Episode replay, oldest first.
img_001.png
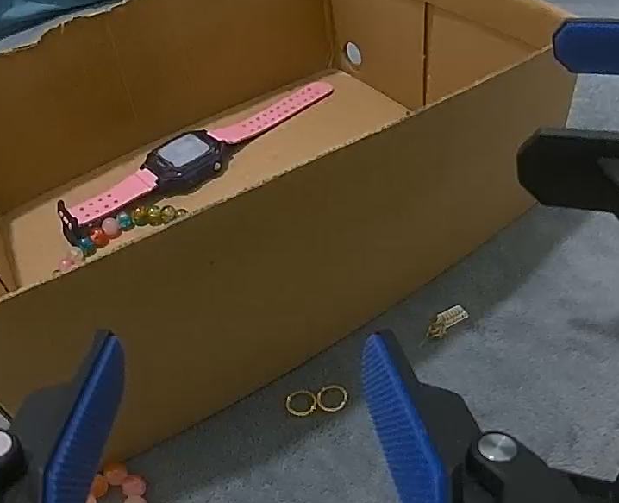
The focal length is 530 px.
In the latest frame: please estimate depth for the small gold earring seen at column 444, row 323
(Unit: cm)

24.3 cm

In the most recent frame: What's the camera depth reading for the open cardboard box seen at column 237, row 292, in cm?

17.3 cm

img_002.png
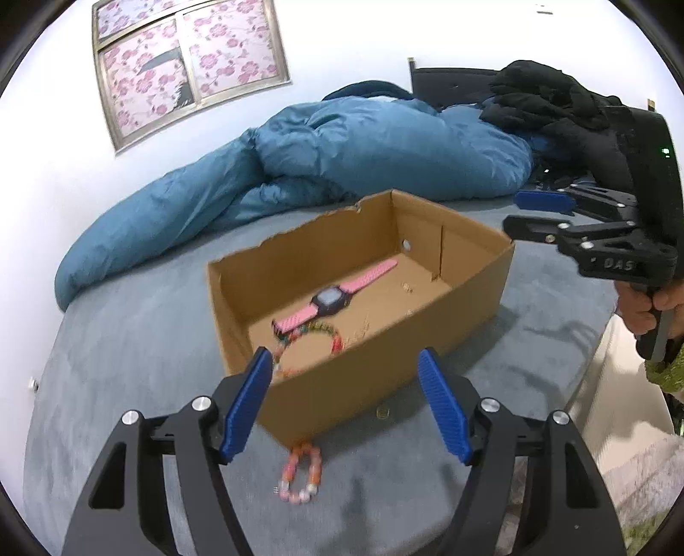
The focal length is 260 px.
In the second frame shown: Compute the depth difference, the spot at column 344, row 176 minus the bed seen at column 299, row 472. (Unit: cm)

34.7 cm

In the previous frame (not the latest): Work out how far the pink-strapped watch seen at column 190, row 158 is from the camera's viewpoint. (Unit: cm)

32.1 cm

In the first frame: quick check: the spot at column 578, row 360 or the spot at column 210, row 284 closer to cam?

the spot at column 210, row 284

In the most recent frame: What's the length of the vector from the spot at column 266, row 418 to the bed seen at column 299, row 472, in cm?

8.0 cm

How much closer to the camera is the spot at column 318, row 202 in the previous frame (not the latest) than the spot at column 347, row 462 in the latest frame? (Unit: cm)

3.1 cm

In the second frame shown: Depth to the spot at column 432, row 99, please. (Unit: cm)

122.9 cm

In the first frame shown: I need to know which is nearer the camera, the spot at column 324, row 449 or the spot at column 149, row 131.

the spot at column 324, row 449

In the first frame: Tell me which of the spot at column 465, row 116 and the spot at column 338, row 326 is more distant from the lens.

the spot at column 338, row 326

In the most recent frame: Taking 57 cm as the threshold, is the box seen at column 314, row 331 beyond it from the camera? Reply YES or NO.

NO

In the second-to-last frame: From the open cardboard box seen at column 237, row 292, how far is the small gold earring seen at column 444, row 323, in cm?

11.4 cm

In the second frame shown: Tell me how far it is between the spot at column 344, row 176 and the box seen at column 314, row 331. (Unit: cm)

36.9 cm

